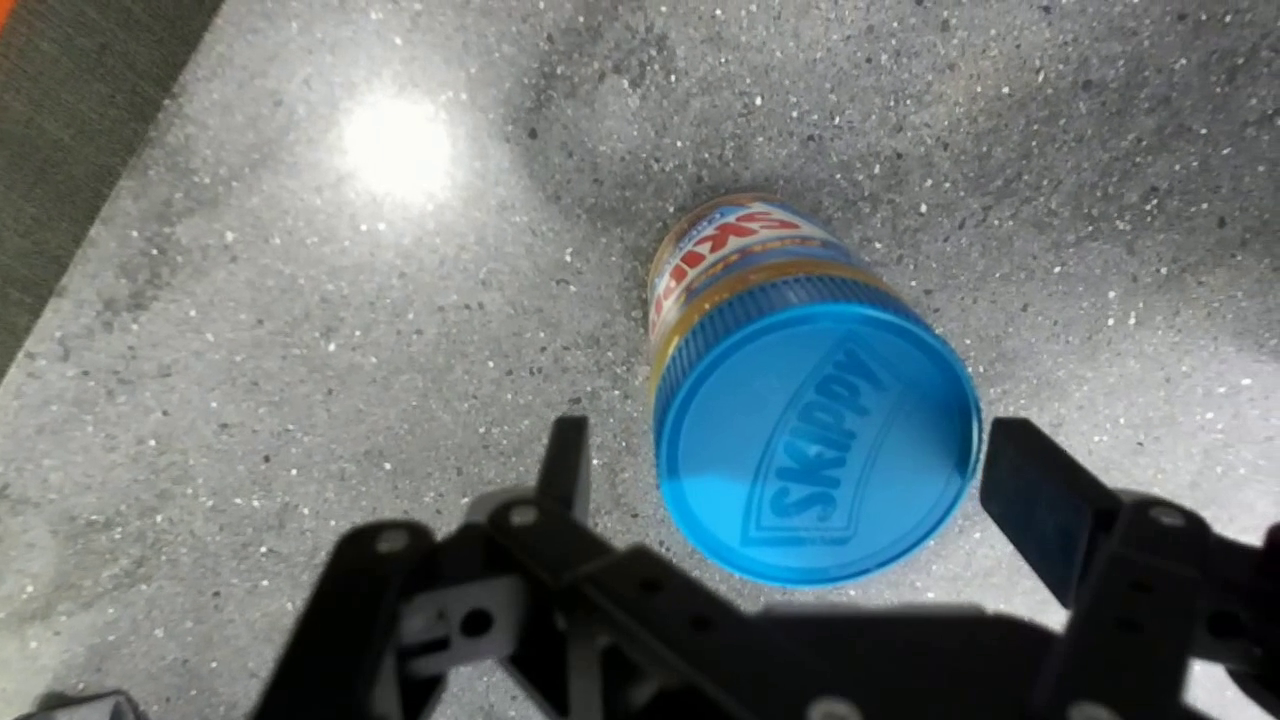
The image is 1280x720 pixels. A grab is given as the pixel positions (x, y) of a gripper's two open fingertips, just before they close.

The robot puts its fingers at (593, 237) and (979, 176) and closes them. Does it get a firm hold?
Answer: No

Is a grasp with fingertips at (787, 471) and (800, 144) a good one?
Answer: No

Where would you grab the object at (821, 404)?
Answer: [[629, 462], [967, 320]]

